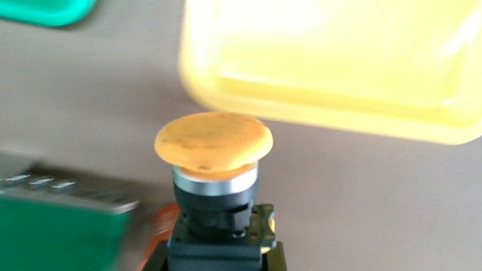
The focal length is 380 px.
Provide the 3D position vector of the yellow button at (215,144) in the camera's frame, axes x forward, y left, z up, in centimetres. Answer: [12.7, 1.0, -0.6]
